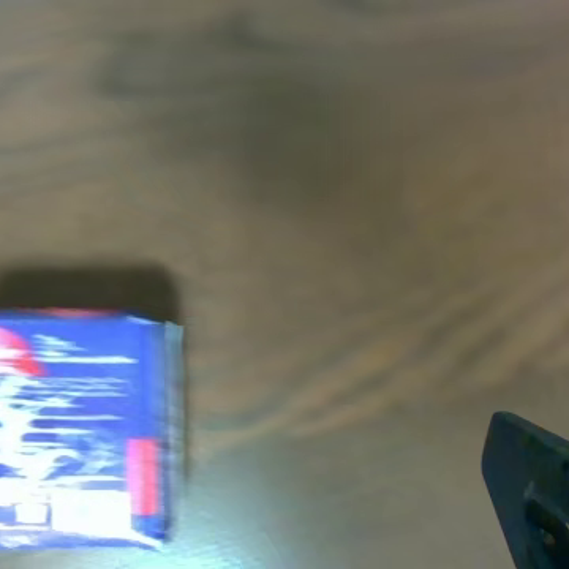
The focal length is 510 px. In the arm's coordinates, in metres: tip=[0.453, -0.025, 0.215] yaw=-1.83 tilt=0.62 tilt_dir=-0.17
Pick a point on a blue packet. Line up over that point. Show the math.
Blue packet: at (54, 408)
Going straight down, the gripper lands at: (233, 409)
Error right in the image ≈ -0.090 m
Error up in the image ≈ 0.002 m
Image right, in the arm's axes = (cos(yaw), sin(yaw)) = (cos(-1.83), sin(-1.83)) = (-0.256, -0.967)
Image up, in the arm's axes = (-sin(yaw), cos(yaw)) = (0.967, -0.256)
Move = error right × image right + error up × image up = -0.090 × (-0.256, -0.967) + 0.002 × (0.967, -0.256) = (0.025, 0.087) m
Goal = tip + move = (0.453, -0.025) + (0.025, 0.087) = (0.478, 0.062) m
Distance to move = √(0.025² + 0.087²) = 0.091 m
Lined up before moving (within 0.02 m)? 0.091 ≥ 0.02, so no
